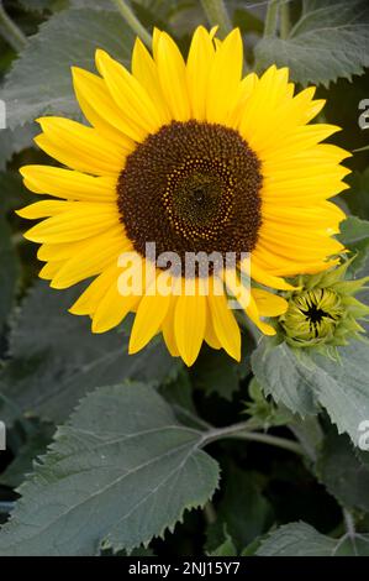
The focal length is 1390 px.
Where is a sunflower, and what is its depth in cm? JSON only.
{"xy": [185, 192], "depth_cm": 76.4}
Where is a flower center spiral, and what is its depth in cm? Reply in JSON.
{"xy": [191, 192], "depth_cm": 76.6}
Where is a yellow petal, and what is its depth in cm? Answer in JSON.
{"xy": [68, 183], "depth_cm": 75.3}
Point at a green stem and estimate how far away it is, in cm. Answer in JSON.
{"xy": [251, 436], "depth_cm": 94.7}
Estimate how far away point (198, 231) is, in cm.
76.4
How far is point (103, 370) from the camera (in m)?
1.011
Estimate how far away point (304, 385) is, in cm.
77.1
